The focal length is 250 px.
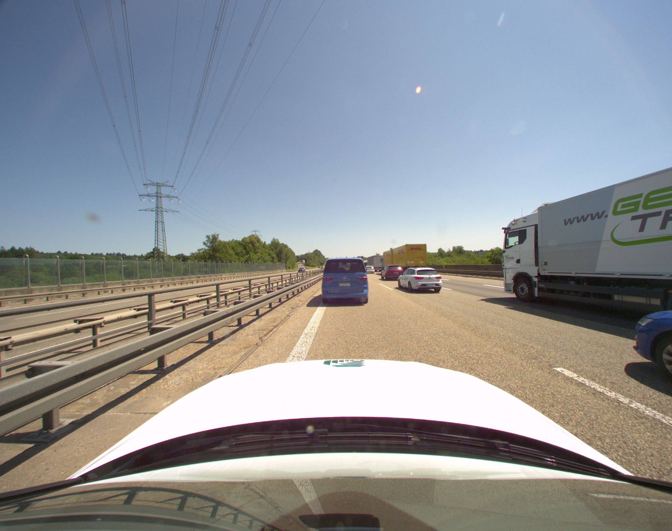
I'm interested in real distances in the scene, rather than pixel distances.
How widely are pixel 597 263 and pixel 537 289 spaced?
2481 millimetres

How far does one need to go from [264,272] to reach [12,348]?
7464 centimetres

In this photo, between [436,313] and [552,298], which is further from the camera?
[552,298]

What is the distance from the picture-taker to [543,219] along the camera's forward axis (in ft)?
30.0

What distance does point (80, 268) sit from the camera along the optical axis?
76.6ft

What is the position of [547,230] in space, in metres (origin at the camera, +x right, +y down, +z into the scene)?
(7.38, -1.18, 8.97)

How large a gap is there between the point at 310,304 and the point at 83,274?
2611 centimetres

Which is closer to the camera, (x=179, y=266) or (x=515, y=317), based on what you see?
(x=515, y=317)

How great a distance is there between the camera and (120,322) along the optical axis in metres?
5.68

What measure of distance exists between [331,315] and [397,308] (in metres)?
2.51

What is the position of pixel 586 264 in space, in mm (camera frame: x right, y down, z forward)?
(7430, 2, 7596)

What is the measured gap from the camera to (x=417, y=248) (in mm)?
30331

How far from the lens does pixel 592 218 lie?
7.44 metres

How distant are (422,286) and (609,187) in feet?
26.6

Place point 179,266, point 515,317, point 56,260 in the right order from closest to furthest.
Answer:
1. point 515,317
2. point 56,260
3. point 179,266

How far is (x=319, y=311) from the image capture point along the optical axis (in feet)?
27.8

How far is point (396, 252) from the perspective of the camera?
117ft

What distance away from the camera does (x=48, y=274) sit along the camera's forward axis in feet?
67.8

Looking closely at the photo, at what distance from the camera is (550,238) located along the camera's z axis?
889cm

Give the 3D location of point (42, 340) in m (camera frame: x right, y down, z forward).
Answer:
(-5.11, 1.29, 4.30)

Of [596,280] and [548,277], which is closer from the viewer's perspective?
[596,280]

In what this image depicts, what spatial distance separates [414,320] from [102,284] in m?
31.4

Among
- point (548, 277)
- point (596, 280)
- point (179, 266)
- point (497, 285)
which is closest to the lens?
point (596, 280)
